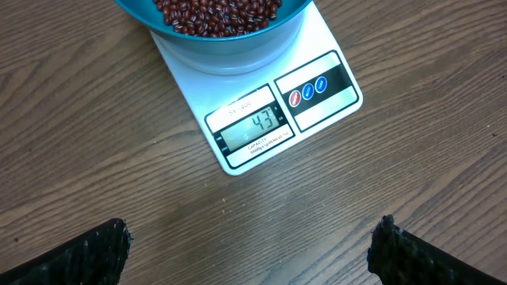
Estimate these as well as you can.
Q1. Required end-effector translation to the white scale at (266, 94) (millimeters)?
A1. Right by 12 mm, up by 8 mm, forward by 161 mm

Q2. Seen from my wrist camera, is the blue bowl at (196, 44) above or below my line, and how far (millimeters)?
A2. Up by 56 mm

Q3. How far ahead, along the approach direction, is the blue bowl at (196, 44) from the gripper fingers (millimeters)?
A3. 106 mm

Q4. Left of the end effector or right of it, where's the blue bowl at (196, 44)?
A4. Left

